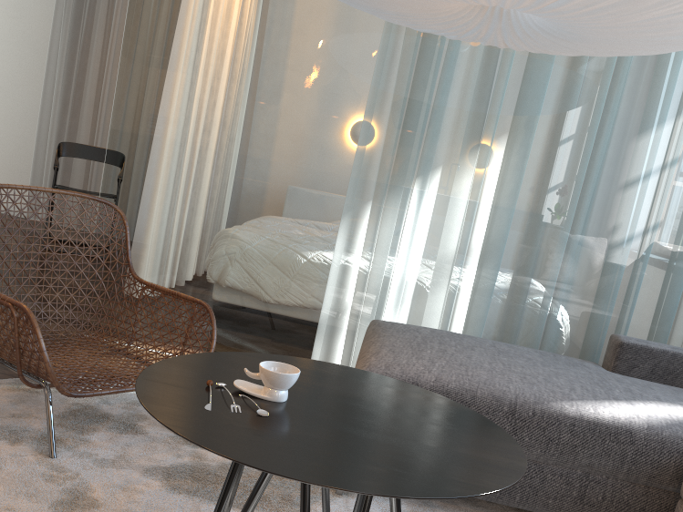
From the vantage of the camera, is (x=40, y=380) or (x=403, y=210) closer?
(x=40, y=380)

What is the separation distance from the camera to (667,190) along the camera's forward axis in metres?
3.40

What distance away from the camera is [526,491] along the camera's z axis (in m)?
2.40

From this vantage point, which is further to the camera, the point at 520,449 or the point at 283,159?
the point at 283,159

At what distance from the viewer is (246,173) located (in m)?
3.54

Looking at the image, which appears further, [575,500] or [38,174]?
[38,174]

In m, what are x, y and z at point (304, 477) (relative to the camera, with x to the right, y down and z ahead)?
(-0.06, 0.37, 1.33)

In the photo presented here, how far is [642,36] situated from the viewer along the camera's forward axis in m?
2.13

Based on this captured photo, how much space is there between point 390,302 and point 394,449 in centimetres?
198

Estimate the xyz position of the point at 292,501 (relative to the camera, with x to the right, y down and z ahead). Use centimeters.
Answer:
(-14, 72, 232)

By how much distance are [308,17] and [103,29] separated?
3.63 m

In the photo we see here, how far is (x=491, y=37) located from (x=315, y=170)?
3.93 ft

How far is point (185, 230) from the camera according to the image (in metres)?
3.59

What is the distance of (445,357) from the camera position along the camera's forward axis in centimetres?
270

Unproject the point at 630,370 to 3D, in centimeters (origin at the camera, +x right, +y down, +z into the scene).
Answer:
(110, 44, 312)

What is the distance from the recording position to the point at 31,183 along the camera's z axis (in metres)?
6.69

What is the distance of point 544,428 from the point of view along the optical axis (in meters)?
2.38

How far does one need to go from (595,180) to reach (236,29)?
163cm

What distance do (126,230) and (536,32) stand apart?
1.58 meters

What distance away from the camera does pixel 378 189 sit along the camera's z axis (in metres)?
3.50

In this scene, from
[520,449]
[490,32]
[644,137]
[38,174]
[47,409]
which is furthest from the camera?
[38,174]

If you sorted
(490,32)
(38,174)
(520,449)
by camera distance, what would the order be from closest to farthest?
(520,449) < (490,32) < (38,174)

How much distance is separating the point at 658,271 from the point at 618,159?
0.50m
